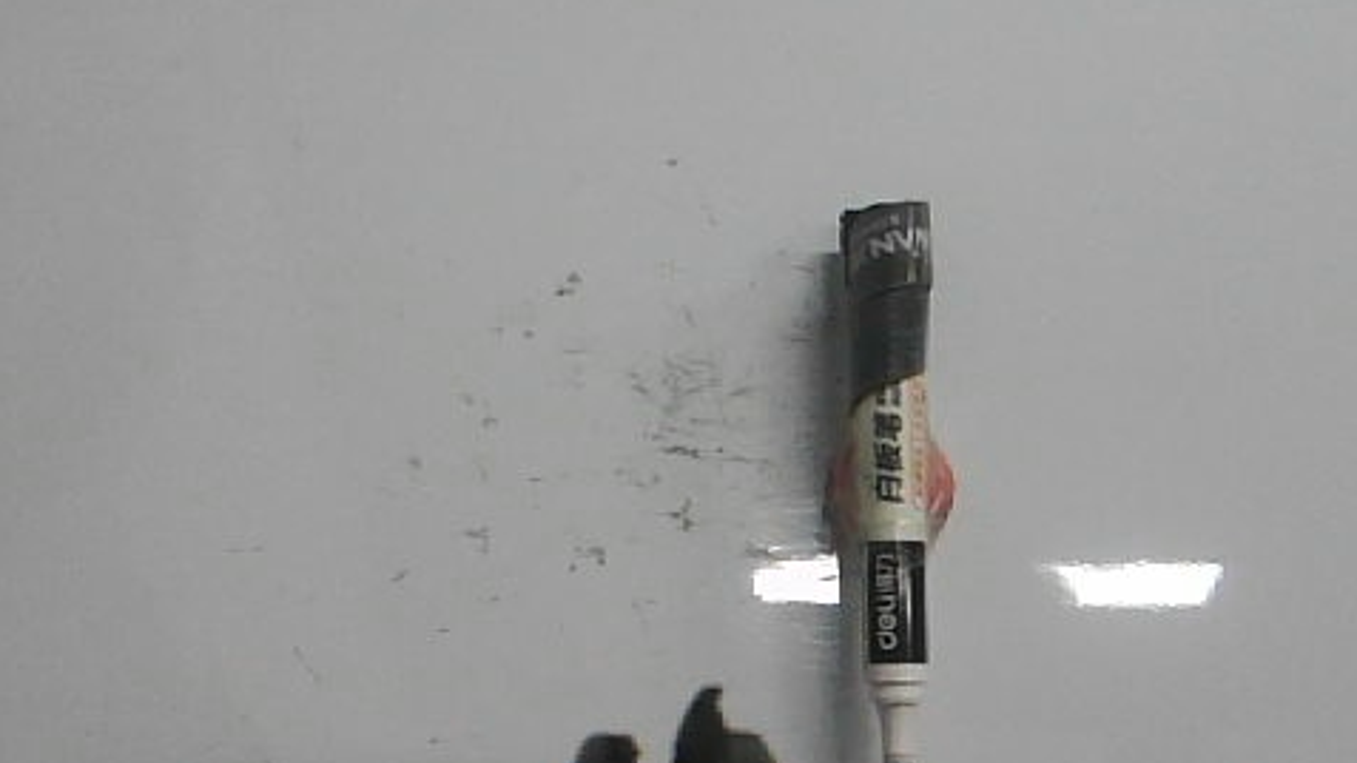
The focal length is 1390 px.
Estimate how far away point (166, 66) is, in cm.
35.7
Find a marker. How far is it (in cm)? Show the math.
Pixel: (889, 485)
Endpoints: (832, 501), (951, 501)
Span in the image = 951 - 832 = 119 px
True span ~ 2.9 cm
Depth = focal length * true span / span in the image = 1390 * 2.9 / 119 = 33.9 cm
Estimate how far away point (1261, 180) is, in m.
0.360
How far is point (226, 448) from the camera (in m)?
0.347
